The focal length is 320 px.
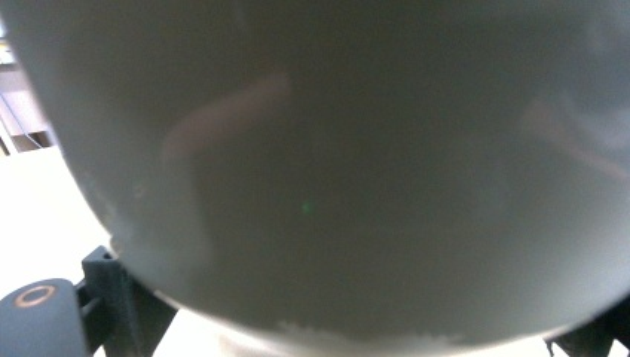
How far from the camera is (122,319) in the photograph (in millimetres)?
74

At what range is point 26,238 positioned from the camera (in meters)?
0.264

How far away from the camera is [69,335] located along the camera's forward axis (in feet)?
0.190

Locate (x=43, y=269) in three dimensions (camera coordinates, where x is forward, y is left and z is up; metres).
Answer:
(0.232, 0.197, -0.066)

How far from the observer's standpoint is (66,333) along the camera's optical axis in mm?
58

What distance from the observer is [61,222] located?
284 mm

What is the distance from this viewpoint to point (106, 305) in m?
0.074

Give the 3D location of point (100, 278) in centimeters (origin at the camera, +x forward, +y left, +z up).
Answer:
(7.4, 5.0, -2.3)

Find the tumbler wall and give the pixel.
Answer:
[327,162]

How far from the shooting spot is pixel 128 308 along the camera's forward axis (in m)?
0.074

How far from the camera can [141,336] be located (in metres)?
0.076

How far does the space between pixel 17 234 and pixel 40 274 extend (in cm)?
7.2
